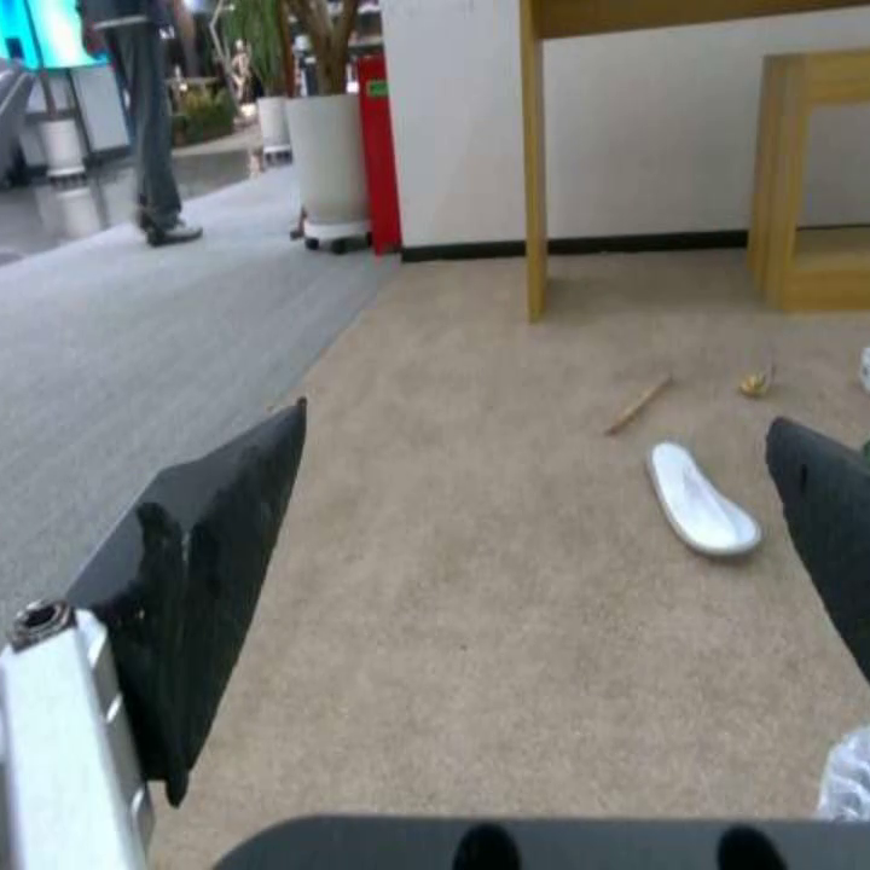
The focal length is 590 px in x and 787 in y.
true distance the wooden stick at pixel (x=648, y=396) to the slipper at pixel (x=708, y=521) (cm)	38.6
the slipper at pixel (x=708, y=521) est. width (cm)	8.4
the slipper at pixel (x=708, y=521) camera distance (cm)	84.1
